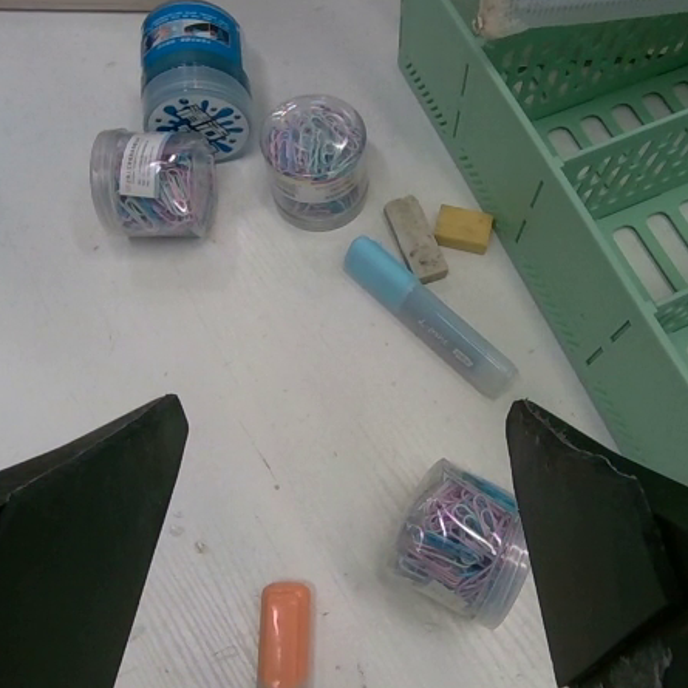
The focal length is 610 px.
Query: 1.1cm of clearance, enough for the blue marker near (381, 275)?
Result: nope
